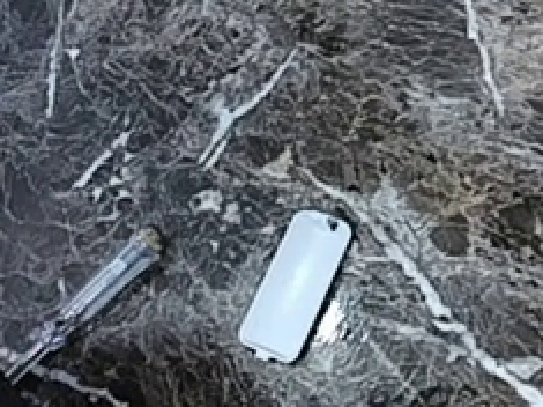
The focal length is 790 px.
[request] Can you tell how far the small white plastic cover at [287, 304] is from the camera? In cm, please.
[reply] 30.1cm
[request] What is the true length of the small white plastic cover at [287, 304], not its size in pixels? In cm, please.
[reply] 6.3cm
